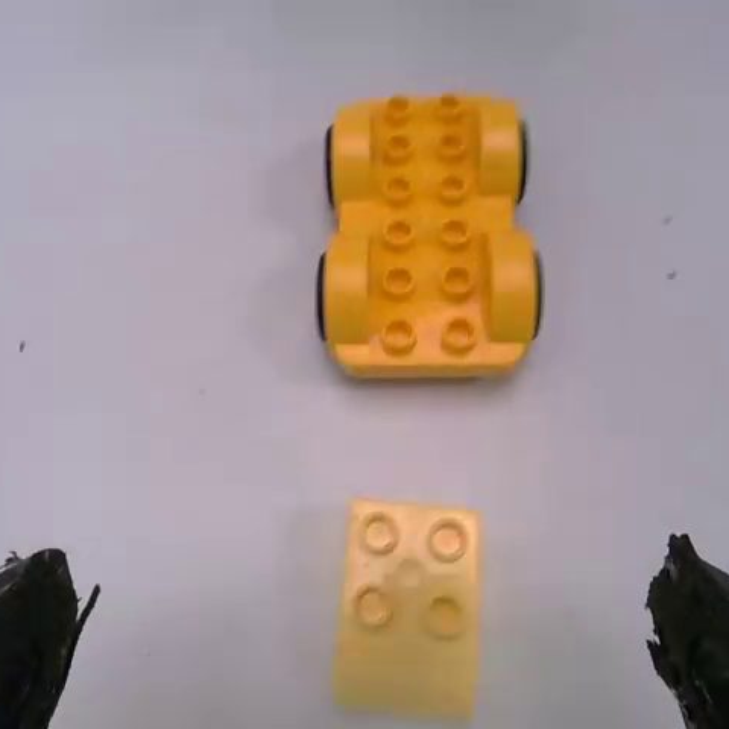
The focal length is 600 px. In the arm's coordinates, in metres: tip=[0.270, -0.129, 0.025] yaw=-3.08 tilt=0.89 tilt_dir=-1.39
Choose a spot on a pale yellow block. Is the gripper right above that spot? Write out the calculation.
Pale yellow block: pixel (407, 656)
Going straight down, the gripper lands at: (389, 600)
Error right in the image ≈ 0.003 m
Error up in the image ≈ -0.012 m
Image right, in the arm's axes = (cos(yaw), sin(yaw)) = (cos(-3.08), sin(-3.08)) = (-0.998, -0.062)
Image up, in the arm's axes = (-sin(yaw), cos(yaw)) = (0.062, -0.998)
Move = error right × image right + error up × image up = 0.003 × (-0.998, -0.062) + (-0.012) × (0.062, -0.998) = (-0.004, 0.012) m
Goal = tip + move = (0.270, -0.129) + (-0.004, 0.012) = (0.266, -0.117) m
Length of the move = √((-0.004)² + 0.012²) = 0.013 m
Lined up (within 0.02 m)? 0.013 < 0.02, so yes
